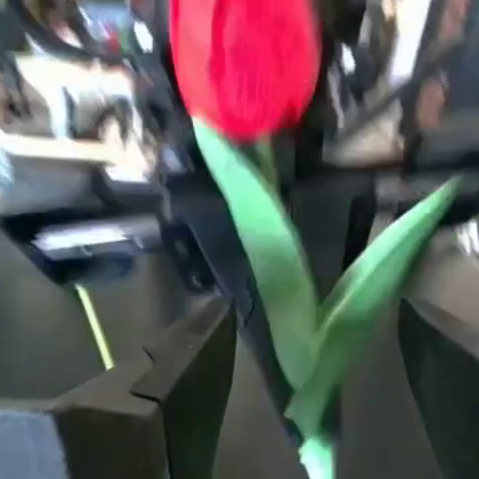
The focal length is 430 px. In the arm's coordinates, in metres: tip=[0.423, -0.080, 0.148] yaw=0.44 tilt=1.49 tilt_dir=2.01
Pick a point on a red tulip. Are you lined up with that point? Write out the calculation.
Red tulip: at (217, 48)
Going straight down, the gripper lands at: (314, 366)
Error right in the picture ≈ -0.034 m
Error up in the picture ≈ 0.029 m
Picture right, in the arm's axes = (cos(yaw), sin(yaw)) = (cos(0.44), sin(0.44)) = (0.905, 0.426)
Picture up, in the arm's axes = (-sin(yaw), cos(yaw)) = (-0.426, 0.905)
Move = error right * picture right + error up * picture up = -0.034 * (0.905, 0.426) + 0.029 * (-0.426, 0.905) = (-0.043, 0.012) m
Goal = tip + move = (0.423, -0.080) + (-0.043, 0.012) = (0.380, -0.068) m
Distance to move = sqrt((-0.043)^2 + 0.012^2) = 0.045 m
Lined up (within 0.02 m)? 0.045 >= 0.02, so no
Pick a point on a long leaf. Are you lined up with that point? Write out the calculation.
Long leaf: at (258, 213)
Going straight down, the gripper lands at: (314, 366)
Error right in the picture ≈ -0.019 m
Error up in the picture ≈ 0.021 m
Picture right, in the arm's axes = (cos(yaw), sin(yaw)) = (cos(0.44), sin(0.44)) = (0.905, 0.426)
Picture up, in the arm's axes = (-sin(yaw), cos(yaw)) = (-0.426, 0.905)
Move = error right * picture right + error up * picture up = -0.019 * (0.905, 0.426) + 0.021 * (-0.426, 0.905) = (-0.026, 0.011) m
Goal = tip + move = (0.423, -0.080) + (-0.026, 0.011) = (0.397, -0.069) m
Distance to move = sqrt((-0.026)^2 + 0.011^2) = 0.028 m
Lined up (within 0.02 m)? 0.028 >= 0.02, so no
